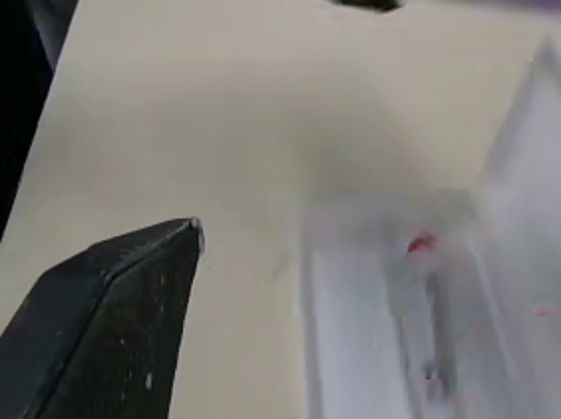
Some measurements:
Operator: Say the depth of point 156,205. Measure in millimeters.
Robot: It's roughly 412mm from the lens.
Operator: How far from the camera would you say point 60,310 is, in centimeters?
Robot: Around 7.5cm.
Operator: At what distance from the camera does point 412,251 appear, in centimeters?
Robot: It's 35.3cm away.
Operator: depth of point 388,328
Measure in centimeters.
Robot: The camera is 32.3cm from point 388,328.
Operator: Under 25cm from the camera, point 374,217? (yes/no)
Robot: no
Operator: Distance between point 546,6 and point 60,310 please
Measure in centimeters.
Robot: Around 14.1cm, point to point.
